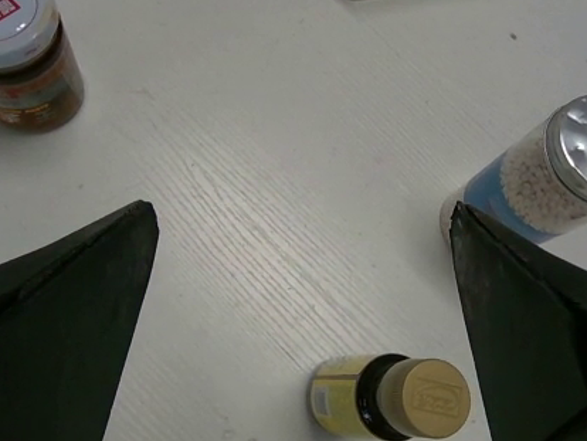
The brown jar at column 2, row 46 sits 28.5 cm from the camera.
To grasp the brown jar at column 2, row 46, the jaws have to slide left.
